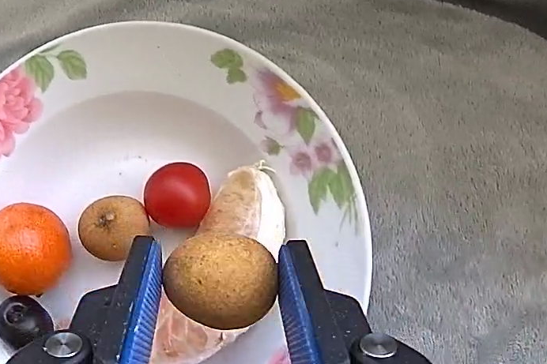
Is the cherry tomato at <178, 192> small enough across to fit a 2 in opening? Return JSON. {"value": true}
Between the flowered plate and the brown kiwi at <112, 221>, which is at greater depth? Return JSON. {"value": "flowered plate"}
